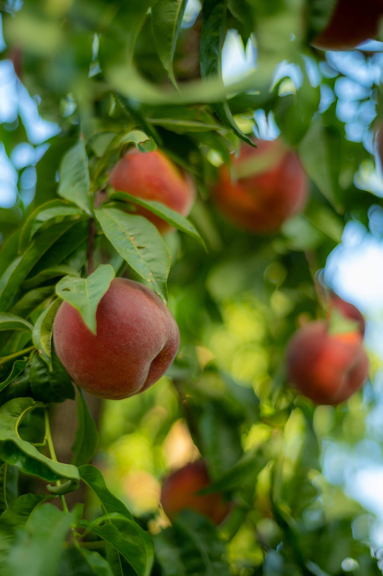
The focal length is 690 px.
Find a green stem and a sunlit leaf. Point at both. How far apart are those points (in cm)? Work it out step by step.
Green stem: pixel (53, 453), depth: about 40.0 cm
Sunlit leaf: pixel (162, 214), depth: about 43.1 cm
Gap across the image: about 15.5 cm
Depth gap = 43.1 - 40.0 = 3.1 cm
Total distance = sqrt(gap across the image^2 + depth gap^2) = sqrt(15.5^2 + 3.1^2) = 15.8 cm
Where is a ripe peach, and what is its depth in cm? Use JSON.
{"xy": [117, 341], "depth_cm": 40.3}
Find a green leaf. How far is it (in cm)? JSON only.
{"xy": [137, 245], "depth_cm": 40.8}
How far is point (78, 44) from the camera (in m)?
0.496
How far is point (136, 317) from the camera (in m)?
0.407
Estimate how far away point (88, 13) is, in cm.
48.0
